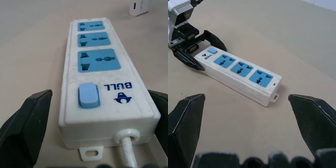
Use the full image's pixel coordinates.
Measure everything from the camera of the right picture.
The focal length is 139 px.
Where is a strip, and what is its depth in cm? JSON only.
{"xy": [241, 75], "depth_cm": 25.0}
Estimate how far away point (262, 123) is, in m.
0.23
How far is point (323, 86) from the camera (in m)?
0.29
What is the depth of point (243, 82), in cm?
24.2
